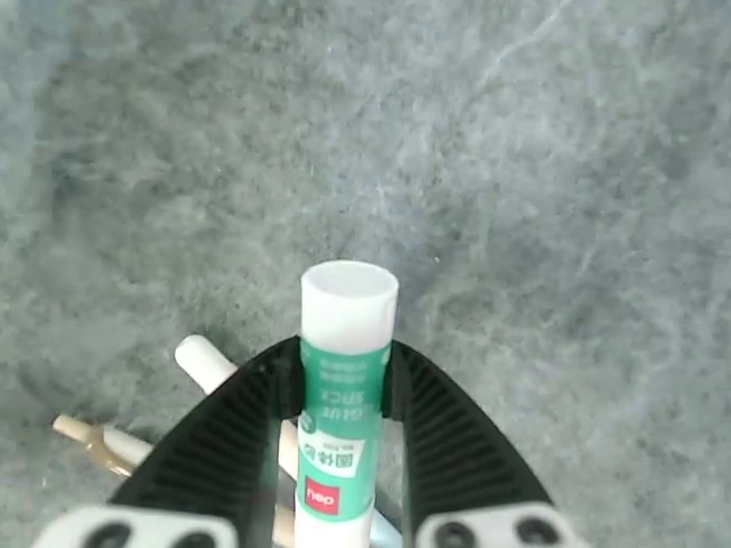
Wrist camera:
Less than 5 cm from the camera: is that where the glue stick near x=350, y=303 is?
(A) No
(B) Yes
(A)
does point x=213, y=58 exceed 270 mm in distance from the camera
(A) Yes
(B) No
(B)
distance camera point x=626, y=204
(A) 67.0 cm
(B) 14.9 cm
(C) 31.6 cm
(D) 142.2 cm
(B)
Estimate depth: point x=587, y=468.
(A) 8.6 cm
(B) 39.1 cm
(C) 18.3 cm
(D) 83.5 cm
(C)
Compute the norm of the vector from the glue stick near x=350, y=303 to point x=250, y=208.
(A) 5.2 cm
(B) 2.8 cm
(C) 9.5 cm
(A)
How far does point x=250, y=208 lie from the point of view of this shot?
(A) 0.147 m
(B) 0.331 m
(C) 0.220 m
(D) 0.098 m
(A)
